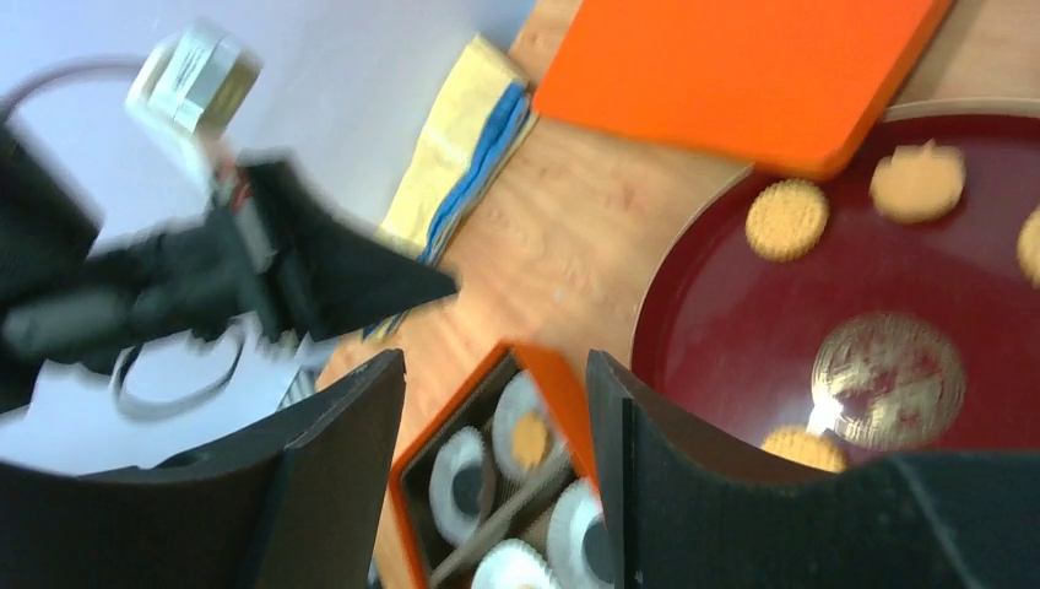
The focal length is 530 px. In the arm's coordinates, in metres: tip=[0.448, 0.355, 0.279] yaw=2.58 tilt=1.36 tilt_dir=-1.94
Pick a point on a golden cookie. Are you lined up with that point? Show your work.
Golden cookie: at (785, 223)
Where the gripper would land if it went straight down: (778, 449)
Gap right in the image ≈ 0.036 m
Gap up in the image ≈ 0.135 m
Image right, in the arm's axes = (cos(yaw), sin(yaw)) = (cos(2.58), sin(2.58)) = (-0.846, 0.533)
Image up, in the arm's axes = (-sin(yaw), cos(yaw)) = (-0.533, -0.846)
Move = gap right · image right + gap up · image up = 0.036 · (-0.846, 0.533) + 0.135 · (-0.533, -0.846) = (-0.102, -0.095) m
Target = tip + move = (0.448, 0.355) + (-0.102, -0.095) = (0.346, 0.260) m
Length of the move = √((-0.102)² + (-0.095)²) = 0.139 m
Lined up (within 0.02 m)? 0.139 ≥ 0.02, so no
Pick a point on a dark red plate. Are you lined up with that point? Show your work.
Dark red plate: at (897, 315)
Where the gripper would land if it went straight down: (778, 449)
Gap right in the image ≈ 0.078 m
Gap up in the image ≈ 0.064 m
Image right, in the arm's axes = (cos(yaw), sin(yaw)) = (cos(2.58), sin(2.58)) = (-0.846, 0.533)
Image up, in the arm's axes = (-sin(yaw), cos(yaw)) = (-0.533, -0.846)
Move = gap right · image right + gap up · image up = 0.078 · (-0.846, 0.533) + 0.064 · (-0.533, -0.846) = (-0.100, -0.013) m
Target = tip + move = (0.448, 0.355) + (-0.100, -0.013) = (0.348, 0.342) m
Length of the move = √((-0.100)² + (-0.013)²) = 0.101 m
Lined up (within 0.02 m)? 0.101 ≥ 0.02, so no
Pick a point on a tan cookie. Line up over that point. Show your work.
Tan cookie: at (919, 177)
Where the gripper would land if it went straight down: (778, 449)
Gap right in the image ≈ 0.108 m
Gap up in the image ≈ 0.133 m
Image right, in the arm's axes = (cos(yaw), sin(yaw)) = (cos(2.58), sin(2.58)) = (-0.846, 0.533)
Image up, in the arm's axes = (-sin(yaw), cos(yaw)) = (-0.533, -0.846)
Move = gap right · image right + gap up · image up = 0.108 · (-0.846, 0.533) + 0.133 · (-0.533, -0.846) = (-0.162, -0.055) m
Target = tip + move = (0.448, 0.355) + (-0.162, -0.055) = (0.286, 0.300) m
Length of the move = √((-0.162)² + (-0.055)²) = 0.171 m
Lined up before the move (within 0.02 m)? 0.171 ≥ 0.02, so no
